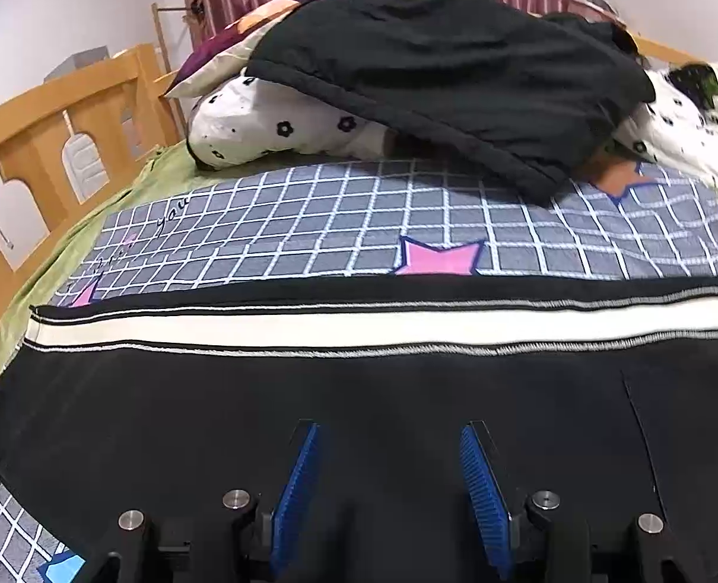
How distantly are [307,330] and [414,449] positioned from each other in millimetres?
124

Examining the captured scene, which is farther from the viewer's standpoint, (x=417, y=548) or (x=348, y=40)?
(x=348, y=40)

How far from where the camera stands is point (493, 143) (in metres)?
0.365

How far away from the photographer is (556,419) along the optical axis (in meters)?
0.177

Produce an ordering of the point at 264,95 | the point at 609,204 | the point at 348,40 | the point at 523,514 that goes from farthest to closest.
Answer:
the point at 264,95, the point at 348,40, the point at 609,204, the point at 523,514

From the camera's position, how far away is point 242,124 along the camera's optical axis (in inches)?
21.03

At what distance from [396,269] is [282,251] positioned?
0.436 ft

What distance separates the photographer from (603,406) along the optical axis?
0.175 metres

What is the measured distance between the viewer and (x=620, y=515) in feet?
0.410

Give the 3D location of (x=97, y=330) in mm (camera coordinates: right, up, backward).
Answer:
(-280, -30, -317)

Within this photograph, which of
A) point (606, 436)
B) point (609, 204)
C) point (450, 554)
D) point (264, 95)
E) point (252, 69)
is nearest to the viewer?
point (450, 554)

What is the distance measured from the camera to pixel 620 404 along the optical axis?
0.173 metres

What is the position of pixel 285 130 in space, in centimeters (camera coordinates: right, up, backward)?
(-11.6, 25.1, -52.5)

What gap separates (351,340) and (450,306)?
0.075 m

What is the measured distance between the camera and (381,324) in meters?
0.260

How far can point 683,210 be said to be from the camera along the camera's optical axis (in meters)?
0.318

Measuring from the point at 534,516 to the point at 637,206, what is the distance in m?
0.443

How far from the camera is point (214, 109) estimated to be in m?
0.564

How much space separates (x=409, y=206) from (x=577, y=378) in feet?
0.905

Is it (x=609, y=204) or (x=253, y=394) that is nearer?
(x=253, y=394)

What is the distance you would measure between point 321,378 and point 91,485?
194 mm

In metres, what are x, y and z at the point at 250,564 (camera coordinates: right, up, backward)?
(-0.024, -0.055, -0.058)
